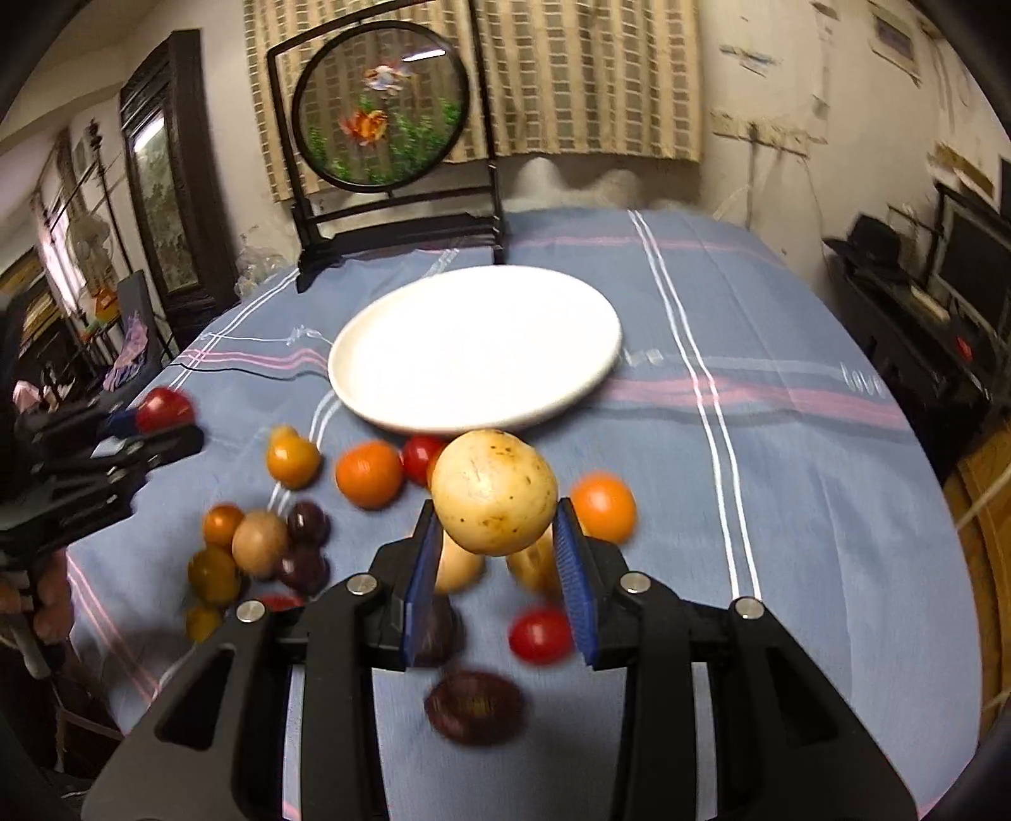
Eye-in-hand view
**Does the pale yellow fruit at x=494, y=491 stretch wider than 3 inches?**
Nope.

**Which is further into the scene, the tomato at x=541, y=635 or the orange at x=603, y=508?**
The orange.

**Distance between the tomato at x=541, y=635 and the orange at x=603, y=508 please
(Unit: inches) Roughly is fine. Don't use digits.**
Three inches.

**If you stretched a string from the dark fruit at x=475, y=707 straight to the pale yellow fruit at x=494, y=491, how long would it be, in inches? Roughly is fine. Don't use digits.**
Four inches.

**Which lies at a shorter distance from the camera: the pale yellow fruit at x=494, y=491 or the dark fruit at x=475, y=707?**
The pale yellow fruit.

